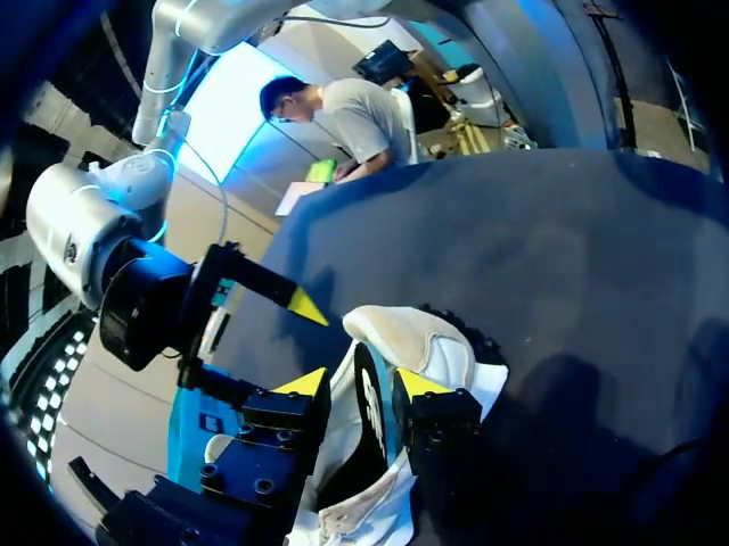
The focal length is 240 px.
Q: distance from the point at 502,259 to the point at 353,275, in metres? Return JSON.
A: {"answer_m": 0.223}
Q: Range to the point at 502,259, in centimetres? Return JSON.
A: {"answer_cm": 20.2}
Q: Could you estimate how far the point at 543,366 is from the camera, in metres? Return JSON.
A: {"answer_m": 0.133}
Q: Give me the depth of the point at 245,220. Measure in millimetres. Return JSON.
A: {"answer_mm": 1965}
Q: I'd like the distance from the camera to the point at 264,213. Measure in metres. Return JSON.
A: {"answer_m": 2.012}
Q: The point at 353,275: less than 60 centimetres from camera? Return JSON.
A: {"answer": true}
